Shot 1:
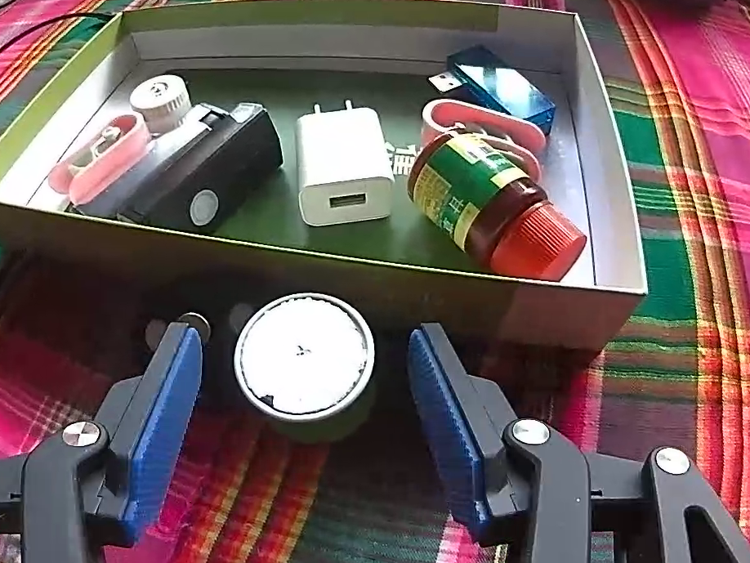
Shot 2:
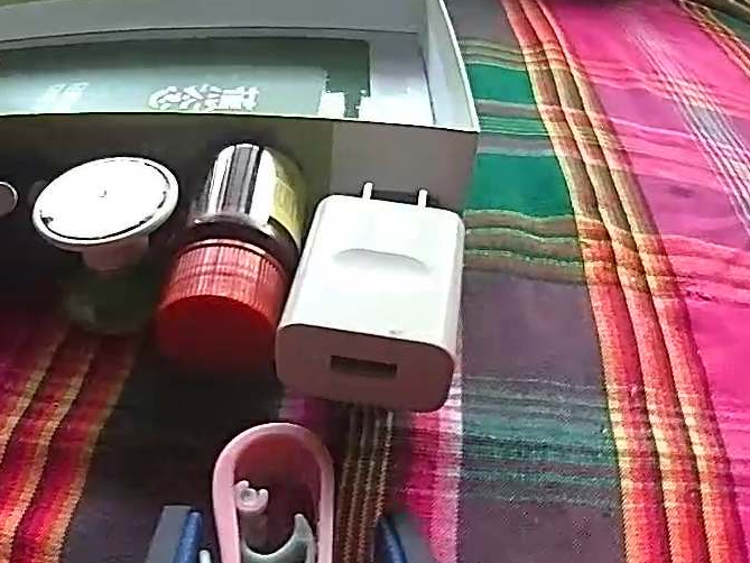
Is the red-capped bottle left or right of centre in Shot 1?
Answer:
Right
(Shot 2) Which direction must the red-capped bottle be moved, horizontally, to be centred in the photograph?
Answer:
Right
